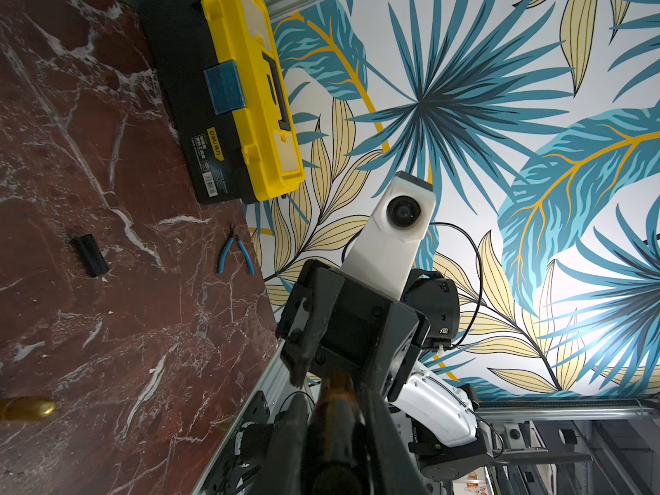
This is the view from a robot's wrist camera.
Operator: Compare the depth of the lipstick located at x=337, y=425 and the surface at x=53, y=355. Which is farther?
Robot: The surface at x=53, y=355.
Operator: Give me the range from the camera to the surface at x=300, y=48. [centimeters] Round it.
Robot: Roughly 62 cm.
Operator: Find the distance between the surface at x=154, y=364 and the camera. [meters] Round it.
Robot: Roughly 0.41 m.
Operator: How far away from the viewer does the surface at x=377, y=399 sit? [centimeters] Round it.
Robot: Roughly 9 cm.
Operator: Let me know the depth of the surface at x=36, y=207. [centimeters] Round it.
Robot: Roughly 31 cm.
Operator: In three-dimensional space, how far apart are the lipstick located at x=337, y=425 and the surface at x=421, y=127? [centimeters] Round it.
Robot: Roughly 64 cm.
